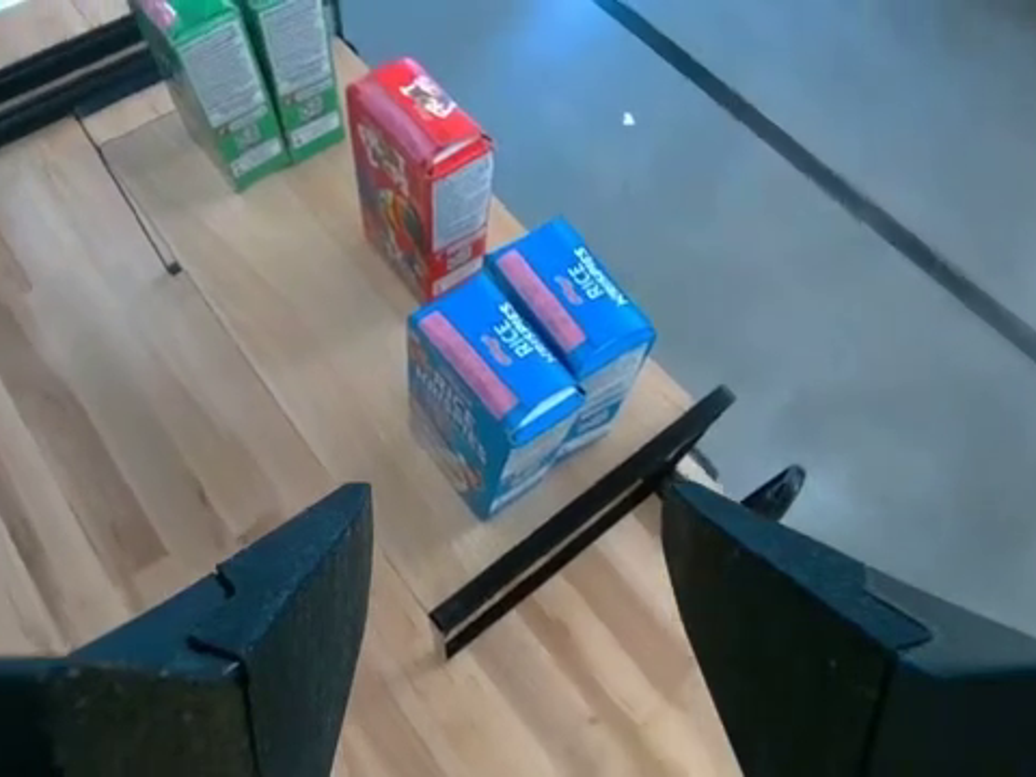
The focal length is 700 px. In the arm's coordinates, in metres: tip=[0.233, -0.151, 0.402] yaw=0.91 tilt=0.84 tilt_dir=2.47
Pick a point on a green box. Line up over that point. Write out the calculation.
Green box: pixel (285, 63)
Going straight down, the gripper lands at: (469, 699)
Error right in the image ≈ -0.112 m
Error up in the image ≈ 0.327 m
Image right, in the arm's axes = (cos(yaw), sin(yaw)) = (cos(0.91), sin(0.91)) = (0.614, 0.790)
Image up, in the arm's axes = (-sin(yaw), cos(yaw)) = (-0.790, 0.614)
Move = error right × image right + error up × image up = -0.112 × (0.614, 0.790) + 0.327 × (-0.790, 0.614) = (-0.327, 0.112) m
New position = tip + move = (0.233, -0.151) + (-0.327, 0.112) = (-0.094, -0.039) m
Distance to move = √((-0.327)² + 0.112²) = 0.346 m
Lined up already (within 0.02 m)? 0.346 ≥ 0.02, so no
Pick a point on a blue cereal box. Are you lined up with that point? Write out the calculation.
Blue cereal box: pixel (493, 387)
Going straight down, the gripper lands at: (469, 699)
Error right in the image ≈ 0.004 m
Error up in the image ≈ 0.094 m
Image right, in the arm's axes = (cos(yaw), sin(yaw)) = (cos(0.91), sin(0.91)) = (0.614, 0.790)
Image up, in the arm's axes = (-sin(yaw), cos(yaw)) = (-0.790, 0.614)
Move = error right × image right + error up × image up = 0.004 × (0.614, 0.790) + 0.094 × (-0.790, 0.614) = (-0.072, 0.061) m
New position = tip + move = (0.233, -0.151) + (-0.072, 0.061) = (0.161, -0.090) m
Distance to move = √((-0.072)² + 0.061²) = 0.094 m
Lined up (within 0.02 m)? 0.094 ≥ 0.02, so no
